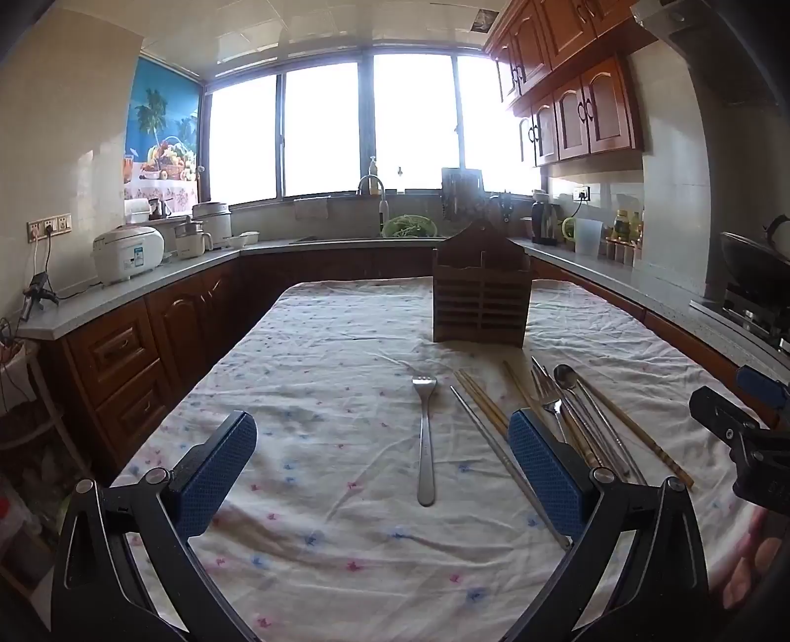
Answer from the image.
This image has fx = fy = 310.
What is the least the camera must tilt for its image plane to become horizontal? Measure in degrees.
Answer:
69°
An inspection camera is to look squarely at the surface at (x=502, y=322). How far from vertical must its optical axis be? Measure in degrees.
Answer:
90°
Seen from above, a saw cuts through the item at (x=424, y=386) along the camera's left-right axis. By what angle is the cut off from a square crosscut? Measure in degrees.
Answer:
6°
